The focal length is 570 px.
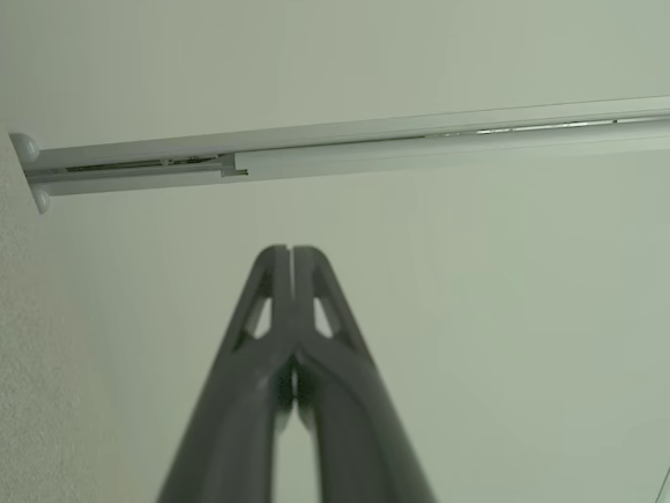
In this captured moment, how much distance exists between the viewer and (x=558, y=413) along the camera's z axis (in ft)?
3.52

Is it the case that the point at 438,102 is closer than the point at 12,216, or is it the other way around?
the point at 12,216

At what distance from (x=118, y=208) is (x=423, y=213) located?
41.7 cm

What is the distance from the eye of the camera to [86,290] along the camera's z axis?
0.80 m

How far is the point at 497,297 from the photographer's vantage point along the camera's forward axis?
2.953ft

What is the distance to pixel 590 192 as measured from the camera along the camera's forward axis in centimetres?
80.9

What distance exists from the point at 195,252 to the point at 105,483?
36.4 cm

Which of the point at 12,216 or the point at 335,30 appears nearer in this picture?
the point at 12,216

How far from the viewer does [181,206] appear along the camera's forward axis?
0.75 meters

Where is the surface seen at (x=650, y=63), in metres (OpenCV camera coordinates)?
(0.404, -0.241, 0.721)

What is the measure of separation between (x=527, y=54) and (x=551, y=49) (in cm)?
3.1

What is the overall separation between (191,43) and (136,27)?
64 millimetres

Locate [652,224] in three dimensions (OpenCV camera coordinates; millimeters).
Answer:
(469, -40, 850)

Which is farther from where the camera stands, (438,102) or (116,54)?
(438,102)

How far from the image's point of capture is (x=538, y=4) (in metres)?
0.67

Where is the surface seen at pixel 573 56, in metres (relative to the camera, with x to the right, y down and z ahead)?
(0.300, -0.246, 0.707)

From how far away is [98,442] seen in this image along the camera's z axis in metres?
0.49

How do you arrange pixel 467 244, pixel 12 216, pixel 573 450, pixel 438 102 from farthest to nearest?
pixel 573 450, pixel 467 244, pixel 438 102, pixel 12 216

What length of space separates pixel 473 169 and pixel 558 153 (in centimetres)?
11.4

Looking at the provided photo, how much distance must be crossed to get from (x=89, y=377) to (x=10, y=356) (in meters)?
0.16

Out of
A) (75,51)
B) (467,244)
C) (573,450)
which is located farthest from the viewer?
(573,450)

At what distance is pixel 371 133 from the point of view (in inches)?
29.03

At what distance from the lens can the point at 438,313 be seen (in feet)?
2.96
